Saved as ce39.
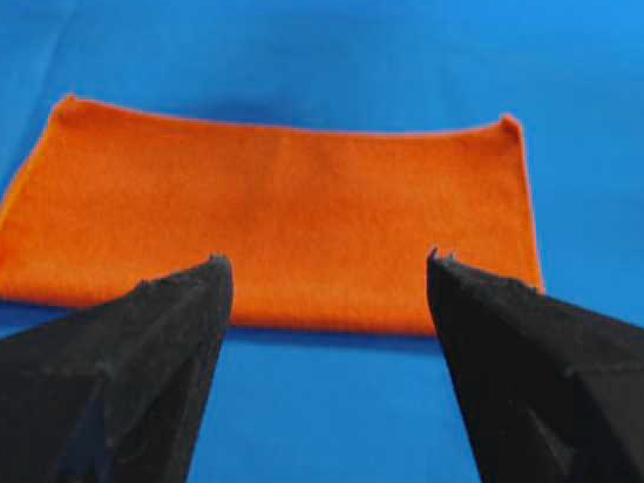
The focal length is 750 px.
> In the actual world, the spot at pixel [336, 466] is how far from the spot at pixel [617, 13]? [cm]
43.7 centimetres.
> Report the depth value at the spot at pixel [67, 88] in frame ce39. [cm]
50.5 centimetres.
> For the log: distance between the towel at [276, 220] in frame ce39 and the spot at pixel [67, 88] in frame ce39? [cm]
19.6 centimetres.
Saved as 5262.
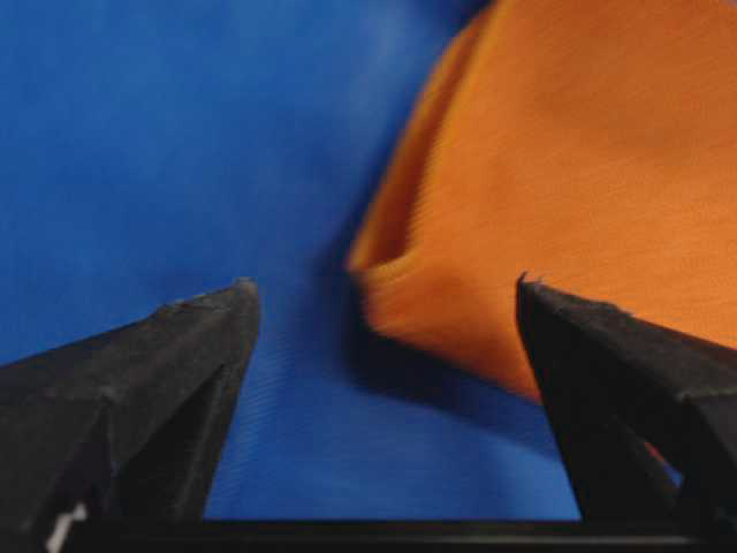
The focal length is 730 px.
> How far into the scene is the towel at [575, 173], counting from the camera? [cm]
21.4 centimetres.
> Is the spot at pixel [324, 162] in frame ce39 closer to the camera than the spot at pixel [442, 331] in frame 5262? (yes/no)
No.
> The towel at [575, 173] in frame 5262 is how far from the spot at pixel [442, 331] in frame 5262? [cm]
6.6 centimetres.
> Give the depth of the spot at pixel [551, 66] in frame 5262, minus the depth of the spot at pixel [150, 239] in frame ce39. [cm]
-18.7 centimetres.
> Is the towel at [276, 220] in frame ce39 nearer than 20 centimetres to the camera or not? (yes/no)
No.
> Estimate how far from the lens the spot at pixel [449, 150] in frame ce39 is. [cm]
46.3 centimetres.
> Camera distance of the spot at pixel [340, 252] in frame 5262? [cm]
20.4 centimetres.
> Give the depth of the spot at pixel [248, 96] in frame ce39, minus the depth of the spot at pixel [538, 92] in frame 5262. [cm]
28.0 centimetres.
